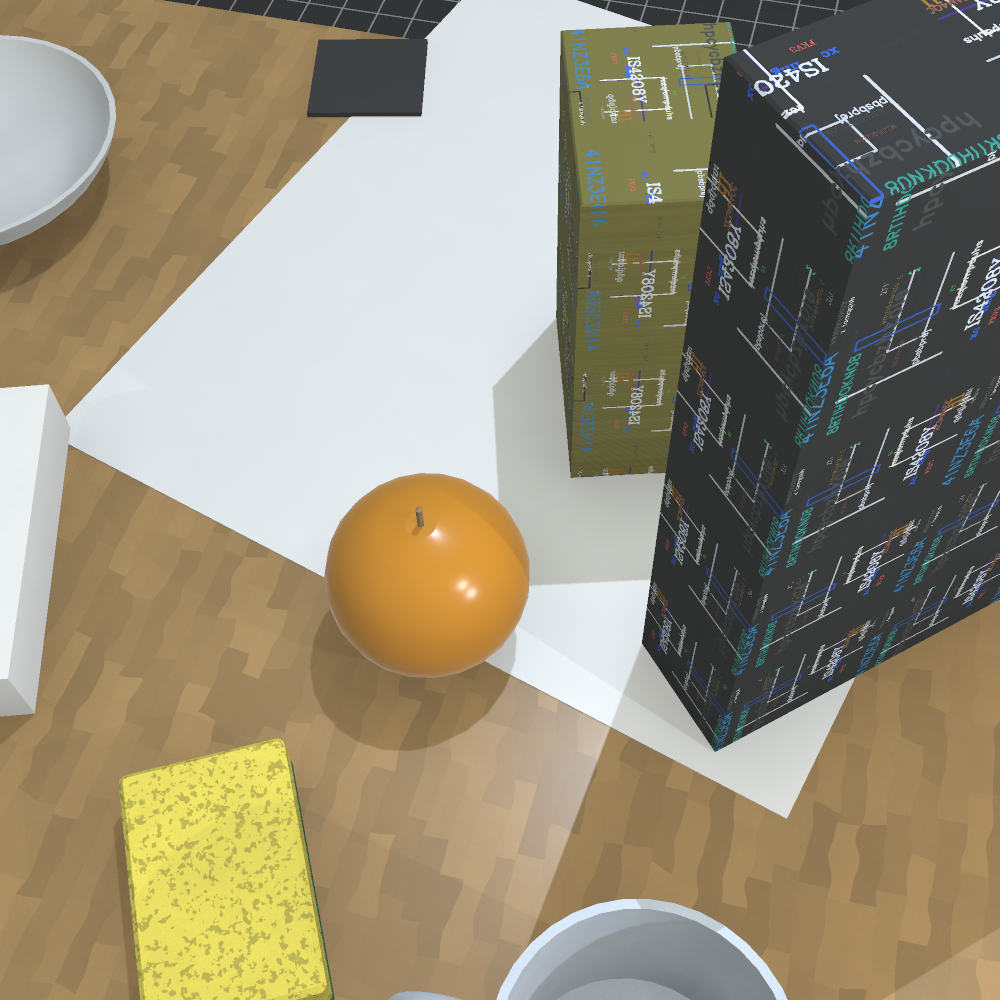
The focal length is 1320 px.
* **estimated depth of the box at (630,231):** 46.2 cm
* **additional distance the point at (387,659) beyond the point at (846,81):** 20.5 cm
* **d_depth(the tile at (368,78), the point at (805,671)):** 24.6 cm
